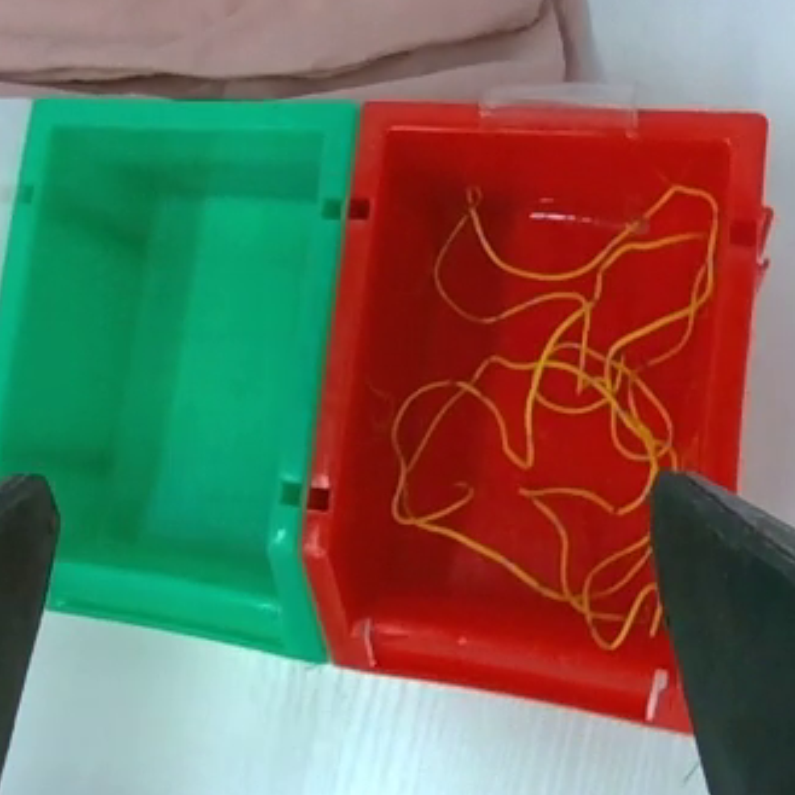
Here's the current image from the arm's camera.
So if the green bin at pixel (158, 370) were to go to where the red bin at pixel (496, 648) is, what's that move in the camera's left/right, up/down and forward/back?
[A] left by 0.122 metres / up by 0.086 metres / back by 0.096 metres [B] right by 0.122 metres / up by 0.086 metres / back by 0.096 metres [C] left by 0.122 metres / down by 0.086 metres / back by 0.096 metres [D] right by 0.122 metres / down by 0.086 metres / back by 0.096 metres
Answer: [D] right by 0.122 metres / down by 0.086 metres / back by 0.096 metres
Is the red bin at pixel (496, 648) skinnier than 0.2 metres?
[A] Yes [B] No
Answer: [A] Yes
